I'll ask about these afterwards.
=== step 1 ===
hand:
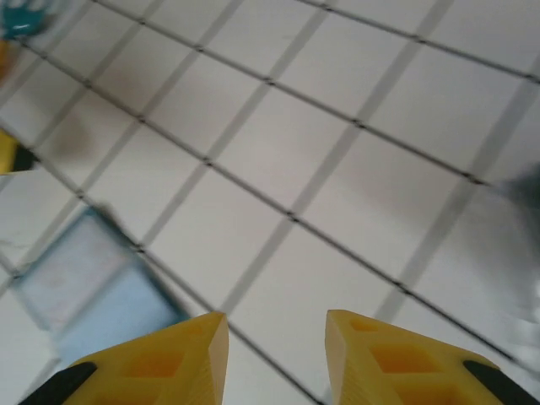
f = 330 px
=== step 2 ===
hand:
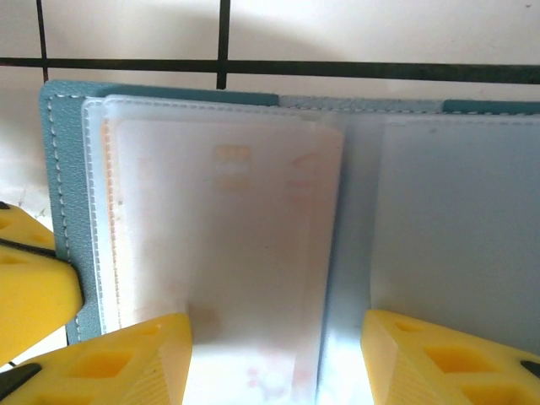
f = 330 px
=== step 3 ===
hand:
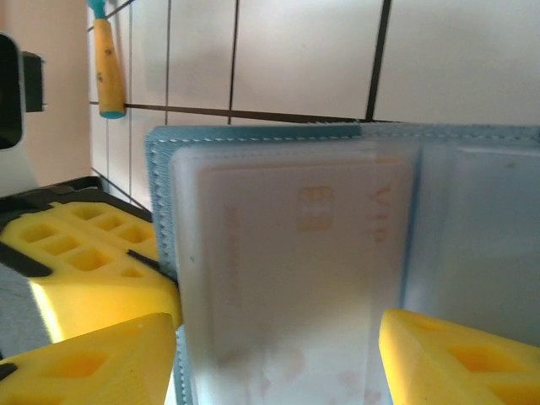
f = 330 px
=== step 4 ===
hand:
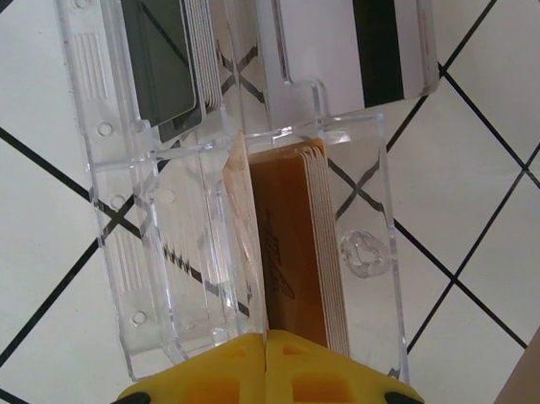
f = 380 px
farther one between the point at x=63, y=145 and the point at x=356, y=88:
The point at x=63, y=145.
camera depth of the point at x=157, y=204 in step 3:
87 mm.
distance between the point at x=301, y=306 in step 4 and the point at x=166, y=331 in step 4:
103 mm.
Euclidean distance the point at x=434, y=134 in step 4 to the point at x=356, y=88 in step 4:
160 mm.
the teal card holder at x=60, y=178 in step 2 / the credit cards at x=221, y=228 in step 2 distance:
42 mm.
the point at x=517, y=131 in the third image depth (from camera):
88 mm.
